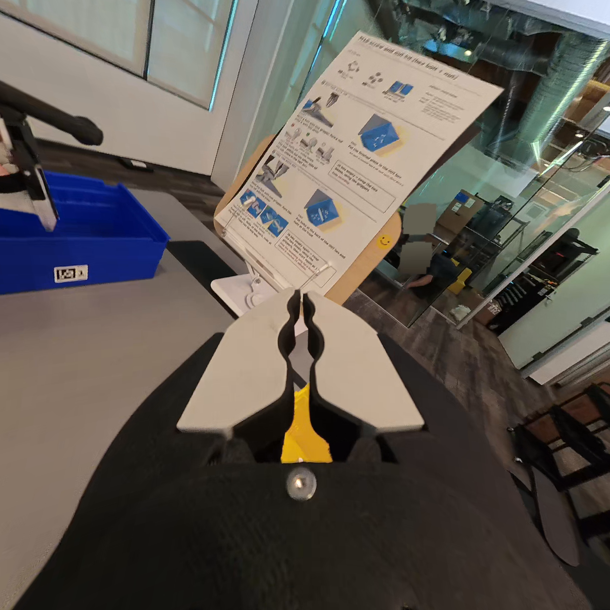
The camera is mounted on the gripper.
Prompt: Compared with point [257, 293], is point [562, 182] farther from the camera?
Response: yes

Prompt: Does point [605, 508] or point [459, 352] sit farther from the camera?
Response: point [459, 352]

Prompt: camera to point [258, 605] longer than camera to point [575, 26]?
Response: no

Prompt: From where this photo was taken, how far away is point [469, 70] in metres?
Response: around 4.10 metres

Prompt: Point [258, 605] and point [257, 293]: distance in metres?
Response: around 0.62 metres

